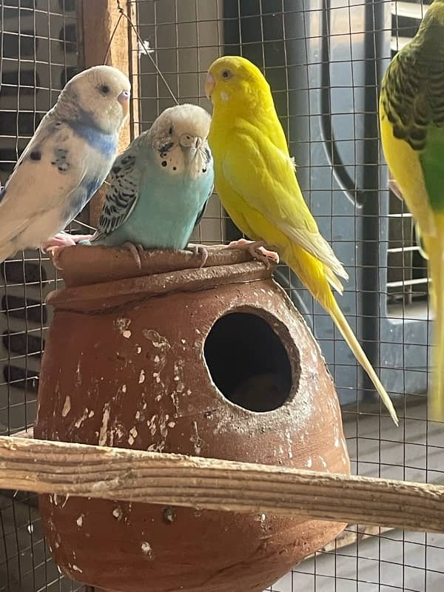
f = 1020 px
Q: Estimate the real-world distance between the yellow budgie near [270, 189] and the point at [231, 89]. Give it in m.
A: 0.053 meters
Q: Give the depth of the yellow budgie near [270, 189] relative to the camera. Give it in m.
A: 0.436 meters
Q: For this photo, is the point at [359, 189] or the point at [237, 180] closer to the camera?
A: the point at [237, 180]
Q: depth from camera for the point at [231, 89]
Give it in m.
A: 0.456 meters
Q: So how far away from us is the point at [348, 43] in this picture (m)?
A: 0.519 meters
